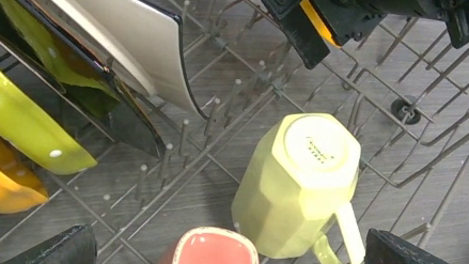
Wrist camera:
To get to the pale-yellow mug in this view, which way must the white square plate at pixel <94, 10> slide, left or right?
right
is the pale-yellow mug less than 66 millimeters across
no
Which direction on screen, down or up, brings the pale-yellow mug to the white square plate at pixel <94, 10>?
up
